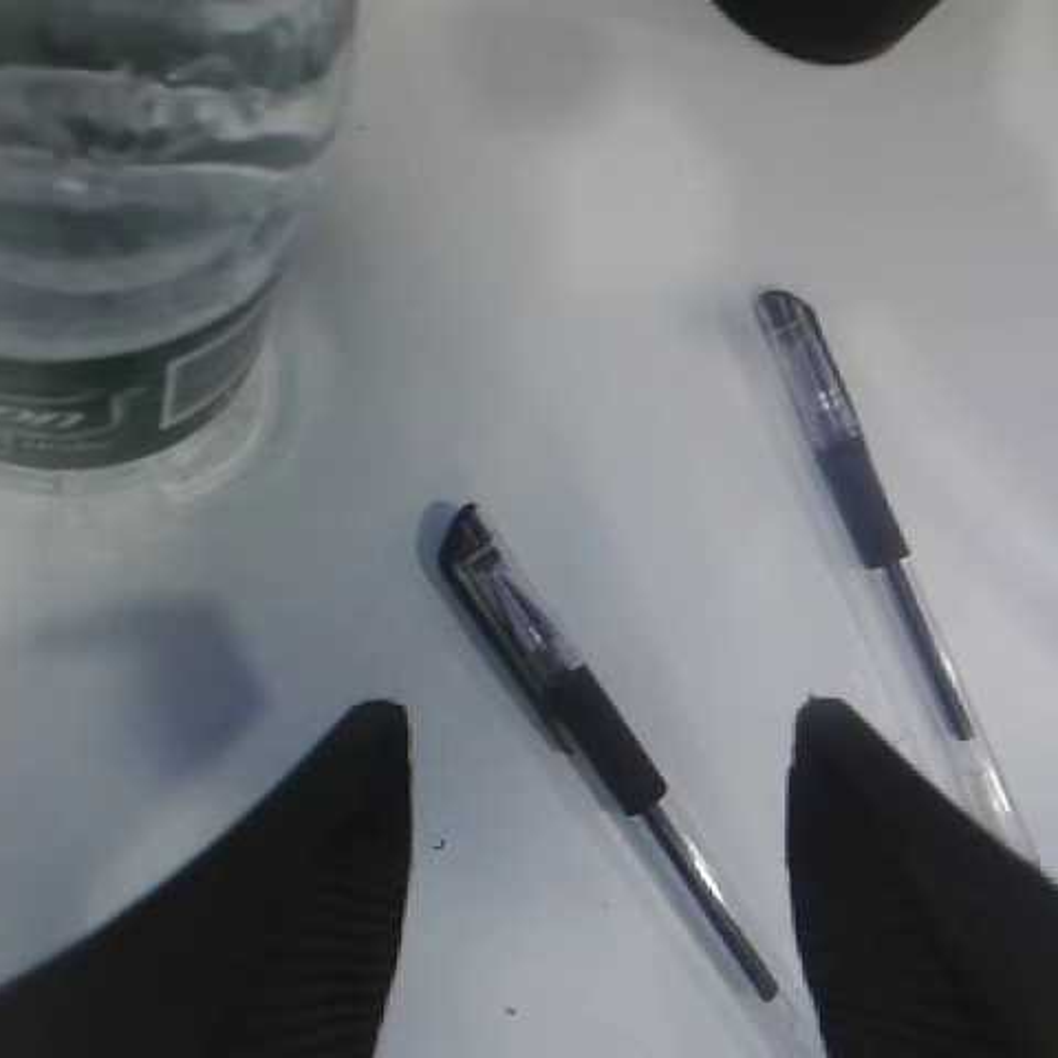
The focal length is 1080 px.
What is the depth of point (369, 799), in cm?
9.9
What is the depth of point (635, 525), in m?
0.231
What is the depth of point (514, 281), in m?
0.234
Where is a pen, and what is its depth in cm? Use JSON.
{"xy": [574, 706], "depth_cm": 21.2}
